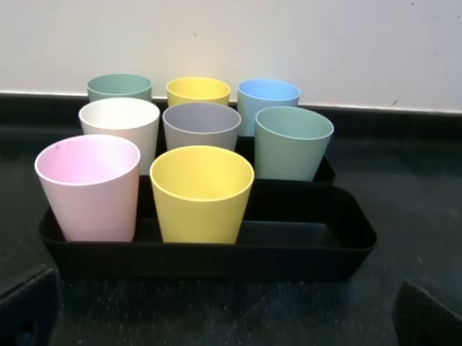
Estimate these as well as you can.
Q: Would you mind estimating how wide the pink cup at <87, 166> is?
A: ~6.5 cm
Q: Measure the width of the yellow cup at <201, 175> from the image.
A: ~6.6 cm
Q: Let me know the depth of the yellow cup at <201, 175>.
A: ~29.1 cm
